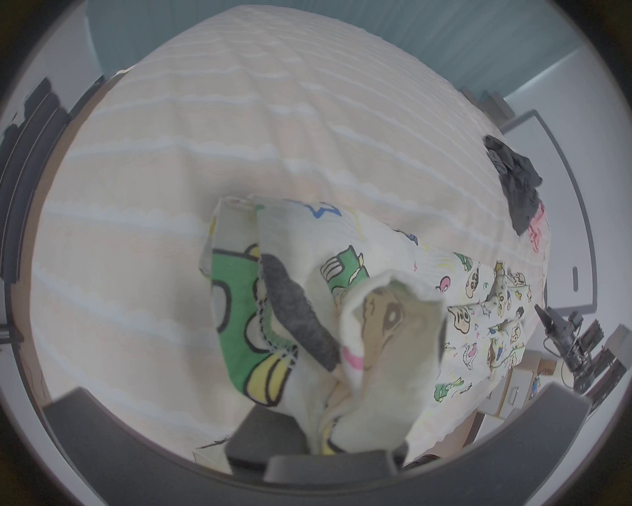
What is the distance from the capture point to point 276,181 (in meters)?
0.133

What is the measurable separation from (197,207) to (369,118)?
0.234m

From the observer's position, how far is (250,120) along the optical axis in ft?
0.448

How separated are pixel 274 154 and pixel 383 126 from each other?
0.169 metres

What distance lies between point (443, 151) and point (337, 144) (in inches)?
9.58

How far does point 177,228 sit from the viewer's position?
0.105 m

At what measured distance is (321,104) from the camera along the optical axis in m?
0.168

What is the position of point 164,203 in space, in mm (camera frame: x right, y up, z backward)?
(-119, 39, -104)

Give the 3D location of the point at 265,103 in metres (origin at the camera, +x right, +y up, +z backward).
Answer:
(-0.055, 0.164, -0.145)

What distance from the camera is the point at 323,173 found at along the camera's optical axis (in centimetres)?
14.6

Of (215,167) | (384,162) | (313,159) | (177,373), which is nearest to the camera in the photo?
(177,373)

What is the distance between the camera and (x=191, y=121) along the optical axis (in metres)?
0.120

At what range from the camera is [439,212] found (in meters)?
0.193

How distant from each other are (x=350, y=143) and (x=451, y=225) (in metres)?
0.174

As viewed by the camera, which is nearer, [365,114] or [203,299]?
[203,299]

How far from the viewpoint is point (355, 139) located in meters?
0.170

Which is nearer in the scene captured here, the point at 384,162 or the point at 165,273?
the point at 165,273

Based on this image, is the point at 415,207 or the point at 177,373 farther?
the point at 415,207

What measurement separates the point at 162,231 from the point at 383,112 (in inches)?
12.45

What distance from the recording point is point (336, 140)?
16.0 centimetres

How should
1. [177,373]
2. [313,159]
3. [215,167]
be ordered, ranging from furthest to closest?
[313,159] > [215,167] > [177,373]

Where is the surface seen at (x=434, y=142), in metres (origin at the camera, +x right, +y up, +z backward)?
(0.215, 0.200, -0.237)

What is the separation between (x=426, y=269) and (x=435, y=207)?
0.408 ft
